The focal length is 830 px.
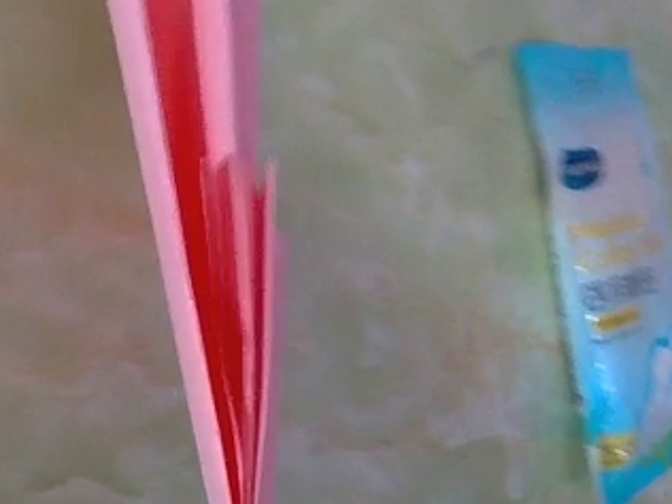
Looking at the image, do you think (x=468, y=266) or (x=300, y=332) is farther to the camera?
(x=468, y=266)

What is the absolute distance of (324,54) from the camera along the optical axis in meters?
0.239

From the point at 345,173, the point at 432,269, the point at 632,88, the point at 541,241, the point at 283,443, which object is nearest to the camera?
the point at 283,443

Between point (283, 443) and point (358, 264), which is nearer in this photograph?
point (283, 443)

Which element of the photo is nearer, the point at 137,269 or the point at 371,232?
the point at 137,269

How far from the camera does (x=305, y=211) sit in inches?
9.09

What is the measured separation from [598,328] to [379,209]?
0.110 m

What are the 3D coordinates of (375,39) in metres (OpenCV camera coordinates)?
(0.011, -0.064, 0.256)

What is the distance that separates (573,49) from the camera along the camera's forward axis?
33.7cm

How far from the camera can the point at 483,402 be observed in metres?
0.289

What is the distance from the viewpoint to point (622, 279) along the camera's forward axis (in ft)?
1.067

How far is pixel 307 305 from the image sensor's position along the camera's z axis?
0.230 m

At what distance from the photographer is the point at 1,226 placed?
0.166m

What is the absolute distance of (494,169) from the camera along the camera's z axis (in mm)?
299

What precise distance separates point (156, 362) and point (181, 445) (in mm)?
22

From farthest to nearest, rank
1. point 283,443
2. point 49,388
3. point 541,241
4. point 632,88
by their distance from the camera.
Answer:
point 632,88
point 541,241
point 283,443
point 49,388

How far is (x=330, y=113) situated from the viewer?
24.1 cm

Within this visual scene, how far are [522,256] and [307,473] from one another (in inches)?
4.96

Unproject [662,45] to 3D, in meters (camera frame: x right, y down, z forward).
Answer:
(0.146, -0.093, 0.401)

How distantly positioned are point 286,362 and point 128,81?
85 millimetres

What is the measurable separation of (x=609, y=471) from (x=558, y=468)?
0.018 m

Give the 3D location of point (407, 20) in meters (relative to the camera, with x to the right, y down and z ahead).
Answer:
(0.021, -0.072, 0.267)

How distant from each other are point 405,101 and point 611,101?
0.125m
